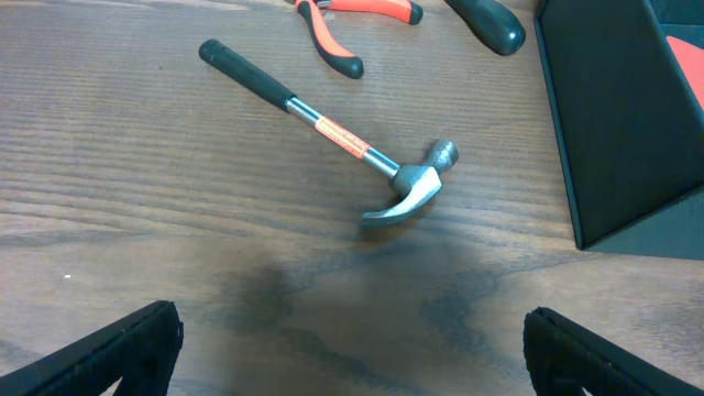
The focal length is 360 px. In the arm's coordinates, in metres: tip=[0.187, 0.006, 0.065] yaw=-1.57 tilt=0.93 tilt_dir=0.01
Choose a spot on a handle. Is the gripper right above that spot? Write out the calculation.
Handle: at (218, 55)
Spot straight below the gripper: (354, 348)
Offset right in the image ~ -0.092 m
Offset up in the image ~ 0.176 m
Image right, in the arm's axes = (cos(yaw), sin(yaw)) = (cos(-1.57), sin(-1.57)) = (0.001, -1.000)
Image up, in the arm's axes = (-sin(yaw), cos(yaw)) = (1.000, 0.001)
Move = offset right * image right + offset up * image up = -0.092 * (0.001, -1.000) + 0.176 * (1.000, 0.001) = (0.176, 0.092) m
Goal = tip + move = (0.187, 0.006) + (0.176, 0.092) = (0.363, 0.098) m
Length of the move = sqrt(0.176**2 + 0.092**2) = 0.199 m
Lined up (within 0.02 m)? 0.199 >= 0.02, so no
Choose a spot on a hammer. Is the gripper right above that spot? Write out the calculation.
Hammer: at (414, 179)
Spot straight below the gripper: (354, 348)
Offset right in the image ~ 0.029 m
Offset up in the image ~ 0.079 m
Image right, in the arm's axes = (cos(yaw), sin(yaw)) = (cos(-1.57), sin(-1.57)) = (0.001, -1.000)
Image up, in the arm's axes = (-sin(yaw), cos(yaw)) = (1.000, 0.001)
Move = offset right * image right + offset up * image up = 0.029 * (0.001, -1.000) + 0.079 * (1.000, 0.001) = (0.079, -0.029) m
Goal = tip + move = (0.187, 0.006) + (0.079, -0.029) = (0.266, -0.023) m
Length of the move = sqrt(0.079**2 + (-0.029)**2) = 0.084 m
Lined up (within 0.02 m)? 0.084 >= 0.02, so no
